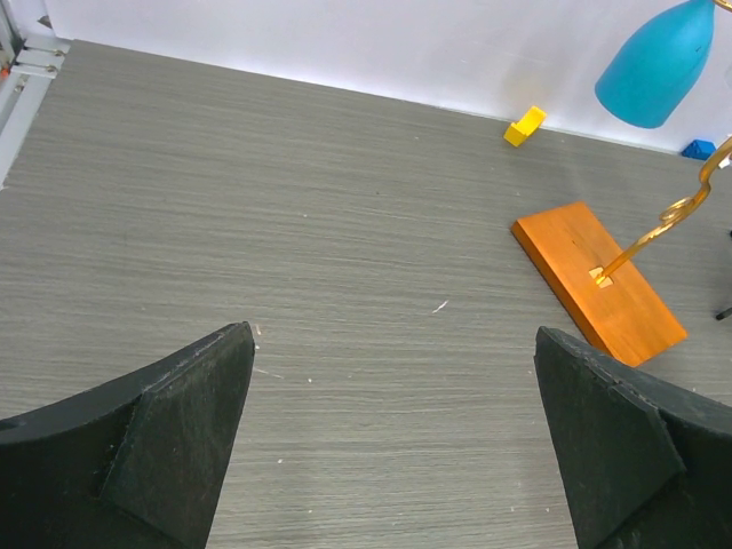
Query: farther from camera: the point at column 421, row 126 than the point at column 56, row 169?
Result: Yes
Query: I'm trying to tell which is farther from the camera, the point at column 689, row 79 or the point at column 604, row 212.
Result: The point at column 604, row 212
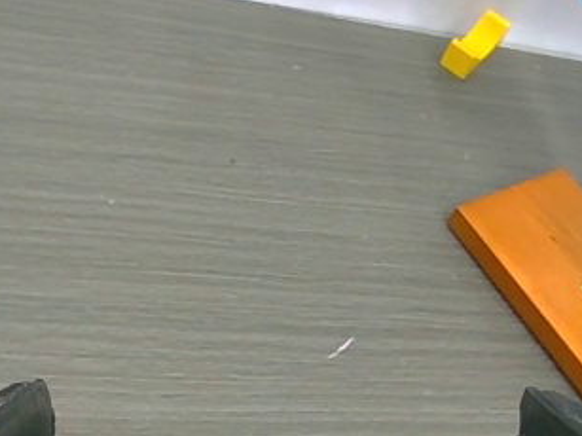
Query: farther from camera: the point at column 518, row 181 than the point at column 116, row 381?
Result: Yes
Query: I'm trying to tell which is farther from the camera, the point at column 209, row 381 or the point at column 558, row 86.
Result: The point at column 558, row 86
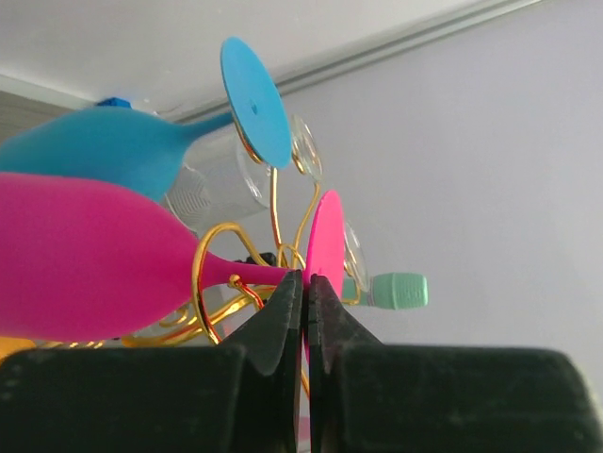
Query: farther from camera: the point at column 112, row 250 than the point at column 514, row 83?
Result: No
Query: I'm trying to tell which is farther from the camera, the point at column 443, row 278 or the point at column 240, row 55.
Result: The point at column 443, row 278
